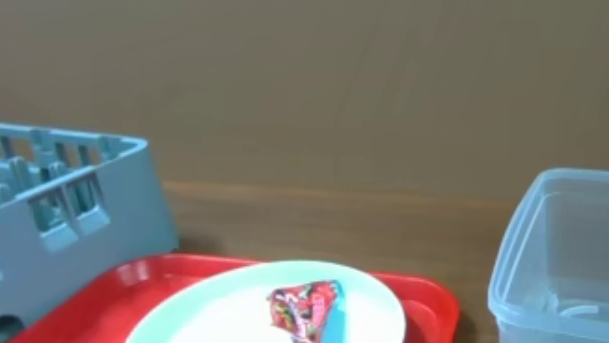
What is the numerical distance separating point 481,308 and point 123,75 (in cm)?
49.6

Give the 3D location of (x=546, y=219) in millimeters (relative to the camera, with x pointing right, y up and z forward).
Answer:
(163, -31, 387)

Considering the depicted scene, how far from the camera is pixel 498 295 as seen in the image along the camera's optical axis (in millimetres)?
267

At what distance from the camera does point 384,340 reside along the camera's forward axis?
388mm

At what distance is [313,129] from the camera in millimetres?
664

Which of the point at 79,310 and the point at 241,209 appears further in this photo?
the point at 241,209

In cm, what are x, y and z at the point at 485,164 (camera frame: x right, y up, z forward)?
(18.5, 0.7, 60.2)

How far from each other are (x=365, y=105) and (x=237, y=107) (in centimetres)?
14.8

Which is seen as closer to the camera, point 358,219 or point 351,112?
point 358,219

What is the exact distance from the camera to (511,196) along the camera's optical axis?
1.965ft

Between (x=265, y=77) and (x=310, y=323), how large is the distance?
0.319 meters

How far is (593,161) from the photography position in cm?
55.7

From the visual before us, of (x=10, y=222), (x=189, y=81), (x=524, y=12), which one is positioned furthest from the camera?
(x=189, y=81)

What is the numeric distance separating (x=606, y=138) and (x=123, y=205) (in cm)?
44.1

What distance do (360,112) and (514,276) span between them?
0.355 m

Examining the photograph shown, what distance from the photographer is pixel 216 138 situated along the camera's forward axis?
717 mm

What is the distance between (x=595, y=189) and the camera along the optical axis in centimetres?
37.6

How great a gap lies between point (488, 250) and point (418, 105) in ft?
0.574

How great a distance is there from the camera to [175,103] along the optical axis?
0.721 meters

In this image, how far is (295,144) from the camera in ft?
2.231

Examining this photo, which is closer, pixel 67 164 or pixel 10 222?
pixel 10 222

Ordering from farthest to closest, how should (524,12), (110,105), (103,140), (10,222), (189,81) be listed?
(110,105)
(189,81)
(103,140)
(524,12)
(10,222)

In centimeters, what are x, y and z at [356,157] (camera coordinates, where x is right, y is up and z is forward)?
(5.8, 1.5, 65.6)
